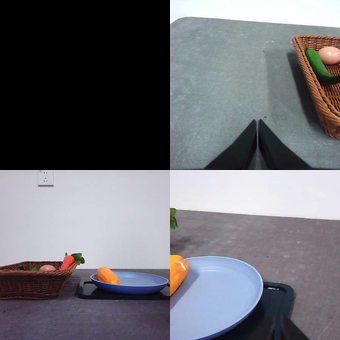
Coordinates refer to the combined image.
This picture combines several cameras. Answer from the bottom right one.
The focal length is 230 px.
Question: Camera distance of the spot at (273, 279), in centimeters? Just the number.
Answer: 40.6

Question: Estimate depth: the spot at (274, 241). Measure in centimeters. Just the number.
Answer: 56.2

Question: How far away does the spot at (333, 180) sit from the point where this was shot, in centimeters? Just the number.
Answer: 64.1

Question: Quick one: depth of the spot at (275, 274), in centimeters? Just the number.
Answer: 42.4

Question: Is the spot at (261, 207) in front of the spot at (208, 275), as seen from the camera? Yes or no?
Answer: no

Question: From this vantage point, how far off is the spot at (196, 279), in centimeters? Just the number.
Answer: 40.2

